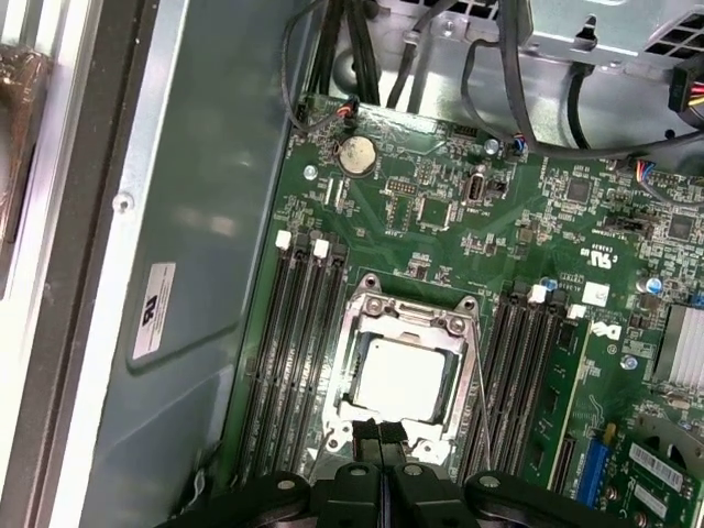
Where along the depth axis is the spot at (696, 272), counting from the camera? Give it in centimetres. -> About 23.5 cm.
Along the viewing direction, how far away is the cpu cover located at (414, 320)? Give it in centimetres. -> About 23.7 cm.
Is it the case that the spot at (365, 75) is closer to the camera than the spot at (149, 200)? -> No.
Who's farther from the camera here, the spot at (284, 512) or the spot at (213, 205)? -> The spot at (213, 205).
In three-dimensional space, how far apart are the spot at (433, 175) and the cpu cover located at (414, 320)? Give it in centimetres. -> About 8.1 cm.
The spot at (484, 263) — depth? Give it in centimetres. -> About 24.0 cm.
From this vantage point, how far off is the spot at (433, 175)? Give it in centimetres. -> About 24.1 cm.
